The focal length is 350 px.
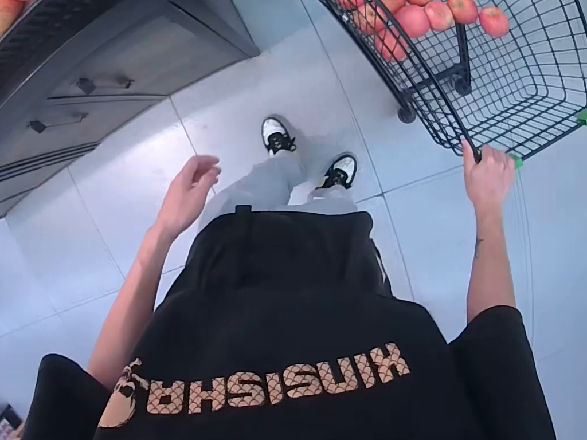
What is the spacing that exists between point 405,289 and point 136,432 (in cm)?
132.0

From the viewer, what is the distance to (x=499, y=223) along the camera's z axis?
1.572ft

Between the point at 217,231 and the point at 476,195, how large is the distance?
408 mm

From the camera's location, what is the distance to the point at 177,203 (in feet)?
1.428

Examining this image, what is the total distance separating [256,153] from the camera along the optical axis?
122.5cm

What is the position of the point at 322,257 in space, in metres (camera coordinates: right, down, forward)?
(0.036, 0.046, 0.439)

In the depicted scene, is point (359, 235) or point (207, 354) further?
point (359, 235)

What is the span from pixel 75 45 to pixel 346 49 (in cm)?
93.5

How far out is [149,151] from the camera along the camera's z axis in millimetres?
1284

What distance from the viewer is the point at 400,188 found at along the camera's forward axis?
50.86 inches

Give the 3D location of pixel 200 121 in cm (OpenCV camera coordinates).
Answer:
(-33.6, -36.9, 123.9)

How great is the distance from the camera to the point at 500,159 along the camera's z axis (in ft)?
1.643

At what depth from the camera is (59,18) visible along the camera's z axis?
0.369 m

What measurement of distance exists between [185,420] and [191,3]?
630 mm

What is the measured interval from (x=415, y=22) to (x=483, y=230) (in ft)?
1.653

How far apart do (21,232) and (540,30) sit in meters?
2.243

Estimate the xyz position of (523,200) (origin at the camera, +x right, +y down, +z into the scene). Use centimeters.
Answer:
(96.6, -10.1, 125.1)

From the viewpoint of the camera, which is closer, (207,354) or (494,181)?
(207,354)

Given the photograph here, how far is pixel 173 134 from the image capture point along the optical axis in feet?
4.164

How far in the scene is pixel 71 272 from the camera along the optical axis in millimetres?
1487
